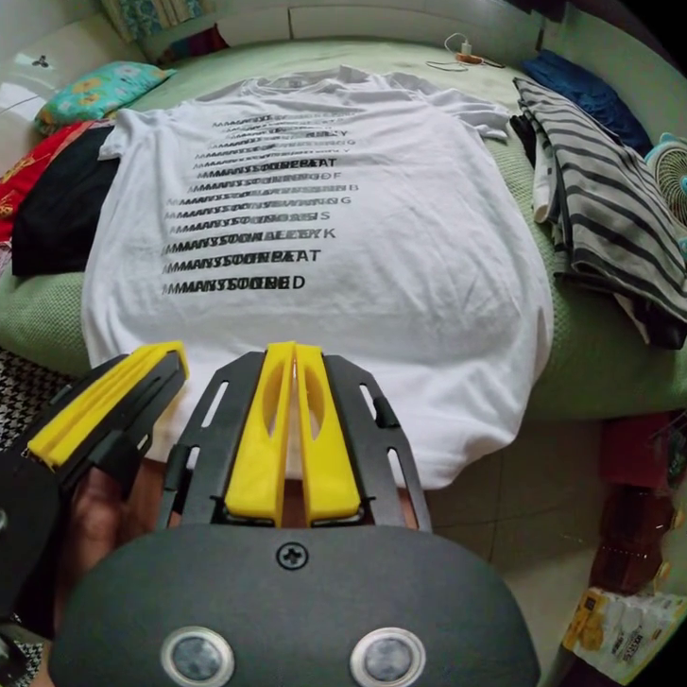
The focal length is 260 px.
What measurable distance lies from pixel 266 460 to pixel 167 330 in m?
0.21

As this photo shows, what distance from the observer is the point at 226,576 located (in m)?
0.04

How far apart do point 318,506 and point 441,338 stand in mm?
180

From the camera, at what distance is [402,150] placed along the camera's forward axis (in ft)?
0.91

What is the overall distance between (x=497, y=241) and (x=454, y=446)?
18.8 cm

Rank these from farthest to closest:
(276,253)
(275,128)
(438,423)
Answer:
1. (275,128)
2. (276,253)
3. (438,423)

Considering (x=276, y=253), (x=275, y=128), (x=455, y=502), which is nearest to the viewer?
(x=276, y=253)

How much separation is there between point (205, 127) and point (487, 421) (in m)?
0.56

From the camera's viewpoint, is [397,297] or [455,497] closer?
[397,297]

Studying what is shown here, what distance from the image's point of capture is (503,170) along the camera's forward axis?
264 mm

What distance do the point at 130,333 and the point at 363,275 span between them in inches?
9.39

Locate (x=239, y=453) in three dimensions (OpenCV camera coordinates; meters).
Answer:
(-0.029, 0.031, 0.068)

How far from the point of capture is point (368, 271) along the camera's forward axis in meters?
0.22

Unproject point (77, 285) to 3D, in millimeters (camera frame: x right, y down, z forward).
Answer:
(-343, -83, 227)

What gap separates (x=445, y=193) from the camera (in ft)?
0.82

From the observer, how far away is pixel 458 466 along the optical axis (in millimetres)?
188

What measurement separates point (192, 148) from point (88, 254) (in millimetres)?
218

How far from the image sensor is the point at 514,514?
53.9 centimetres

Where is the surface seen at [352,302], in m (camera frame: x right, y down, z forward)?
(0.008, -0.033, 0.216)

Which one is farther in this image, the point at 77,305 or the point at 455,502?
the point at 455,502

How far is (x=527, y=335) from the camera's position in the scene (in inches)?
7.78

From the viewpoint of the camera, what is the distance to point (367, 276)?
0.22 m
